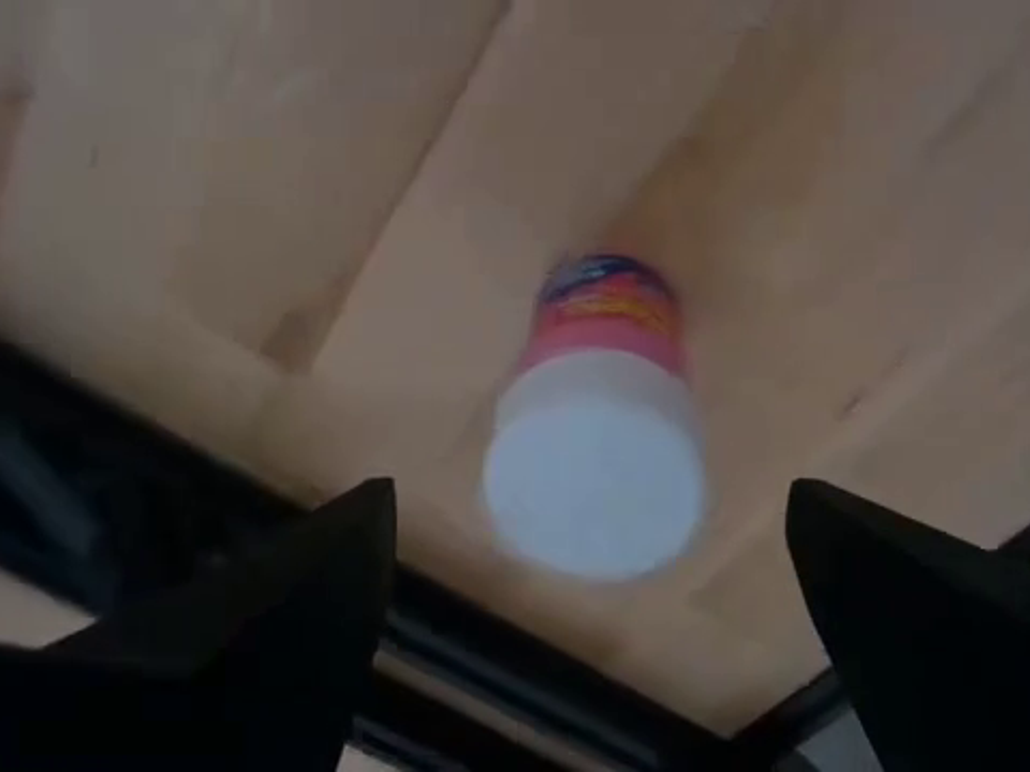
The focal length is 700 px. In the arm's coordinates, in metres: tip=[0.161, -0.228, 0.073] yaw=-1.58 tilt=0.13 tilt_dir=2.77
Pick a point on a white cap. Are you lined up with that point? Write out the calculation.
White cap: pixel (593, 474)
Going straight down, the gripper lands at: (601, 475)
Offset right in the image ≈ -0.001 m
Offset up in the image ≈ 0.000 m
Image right, in the arm's axes = (cos(yaw), sin(yaw)) = (cos(-1.58), sin(-1.58)) = (-0.009, -1.000)
Image up, in the arm's axes = (-sin(yaw), cos(yaw)) = (1.000, -0.009)
Move = offset right × image right + offset up × image up = -0.001 × (-0.009, -1.000) + 0.000 × (1.000, -0.009) = (0.000, 0.001) m
New position = tip + move = (0.161, -0.228) + (0.000, 0.001) = (0.161, -0.227) m
Distance to move = √(0.000² + 0.001²) = 0.001 m
Lined up (within 0.02 m)? 0.001 < 0.02, so yes
